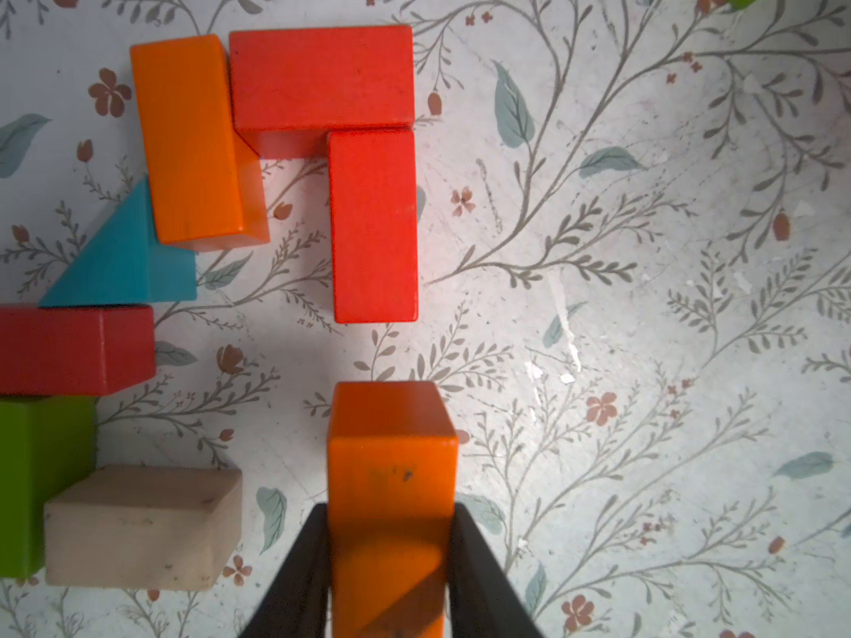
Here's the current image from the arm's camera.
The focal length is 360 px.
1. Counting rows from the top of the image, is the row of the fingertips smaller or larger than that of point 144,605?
Smaller.
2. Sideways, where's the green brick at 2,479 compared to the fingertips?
13.3cm left.
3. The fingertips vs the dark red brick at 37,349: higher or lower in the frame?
Lower.
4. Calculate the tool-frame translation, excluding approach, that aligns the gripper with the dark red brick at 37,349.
11.9cm left, 2.4cm up.
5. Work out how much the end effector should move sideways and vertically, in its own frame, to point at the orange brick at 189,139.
6.5cm left, 8.4cm up.
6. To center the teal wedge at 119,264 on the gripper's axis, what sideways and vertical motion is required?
8.9cm left, 4.9cm up.
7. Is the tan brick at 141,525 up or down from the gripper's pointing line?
Down.
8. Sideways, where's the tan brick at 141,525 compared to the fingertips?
8.7cm left.
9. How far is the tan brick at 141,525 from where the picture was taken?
12.6cm.
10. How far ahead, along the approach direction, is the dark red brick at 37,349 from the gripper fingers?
4.2cm.
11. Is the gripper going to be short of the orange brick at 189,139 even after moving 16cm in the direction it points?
No.
